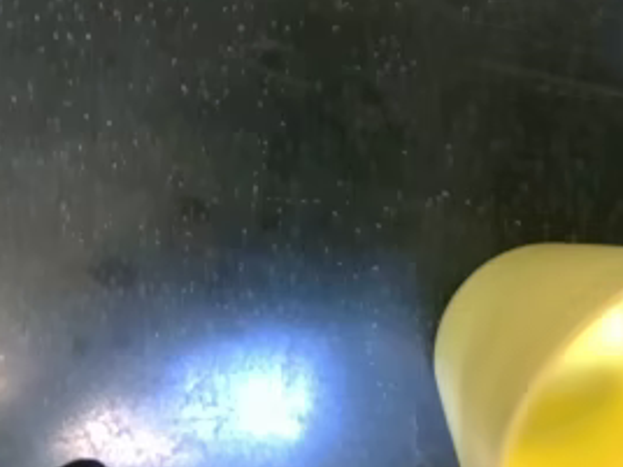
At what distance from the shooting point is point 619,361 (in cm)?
18.4

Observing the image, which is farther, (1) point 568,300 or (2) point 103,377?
(2) point 103,377

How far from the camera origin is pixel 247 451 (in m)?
0.187

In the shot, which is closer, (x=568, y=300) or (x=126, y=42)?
(x=568, y=300)

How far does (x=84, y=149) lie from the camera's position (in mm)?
175

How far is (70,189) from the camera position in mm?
175

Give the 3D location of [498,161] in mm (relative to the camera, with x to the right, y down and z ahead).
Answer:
(47, -18, 185)

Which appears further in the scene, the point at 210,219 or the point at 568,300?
the point at 210,219

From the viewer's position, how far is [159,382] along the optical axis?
0.182 m

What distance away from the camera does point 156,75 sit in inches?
6.87

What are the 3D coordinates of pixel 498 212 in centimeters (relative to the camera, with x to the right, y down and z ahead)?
(4.7, -0.5, 18.6)

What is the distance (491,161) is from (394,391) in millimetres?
63

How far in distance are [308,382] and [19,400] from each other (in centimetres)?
6.4

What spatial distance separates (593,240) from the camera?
0.190 metres

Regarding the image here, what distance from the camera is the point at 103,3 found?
0.172 metres

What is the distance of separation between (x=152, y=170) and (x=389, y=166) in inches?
2.11

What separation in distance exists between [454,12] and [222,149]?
63 millimetres

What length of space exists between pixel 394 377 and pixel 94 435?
7.2 centimetres

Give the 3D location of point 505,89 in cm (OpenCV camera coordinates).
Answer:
(4.8, -3.5, 18.3)

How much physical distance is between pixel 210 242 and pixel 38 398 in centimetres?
5.2

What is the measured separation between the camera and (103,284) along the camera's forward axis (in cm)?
17.8
